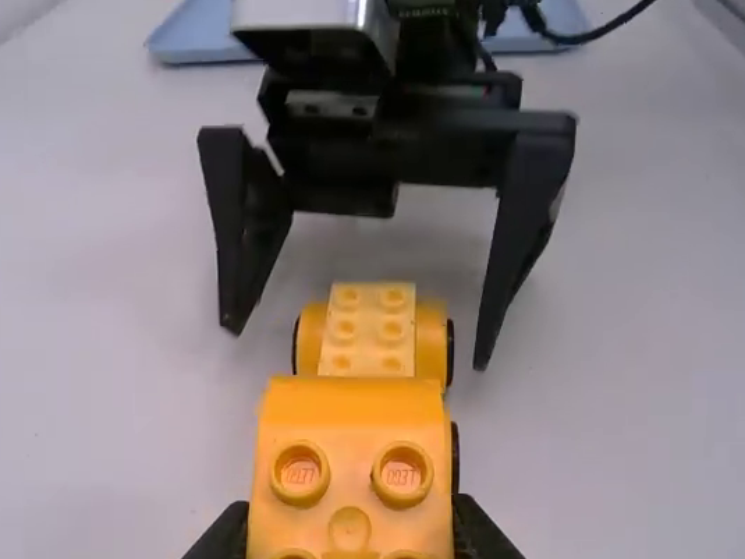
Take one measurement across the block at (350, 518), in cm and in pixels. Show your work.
Actual size ≈ 3.2 cm
Opposite edges: (249, 518), (451, 518)
Apparent size = 451 - 249 = 202 px
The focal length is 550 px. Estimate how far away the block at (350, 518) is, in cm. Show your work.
Distance from the camera = focal length × actual size / apparent size = 550 × 3.2 / 202 = 8.7 cm
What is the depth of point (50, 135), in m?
0.396
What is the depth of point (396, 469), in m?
0.089
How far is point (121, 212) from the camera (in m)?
0.321
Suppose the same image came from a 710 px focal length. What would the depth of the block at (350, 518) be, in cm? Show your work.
Distance from the camera = focal length × actual size / apparent size = 710 × 3.2 / 202 = 11.2 cm
